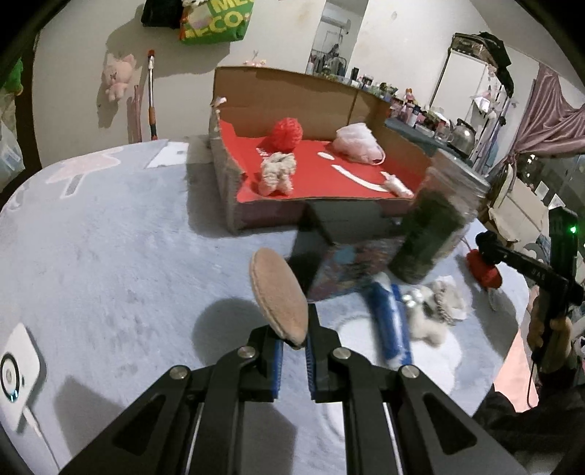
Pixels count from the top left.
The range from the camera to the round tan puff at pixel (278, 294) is 9.6 cm.
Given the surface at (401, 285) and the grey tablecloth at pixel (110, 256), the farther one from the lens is the surface at (401, 285).
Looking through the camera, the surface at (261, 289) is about 9.2 cm away.
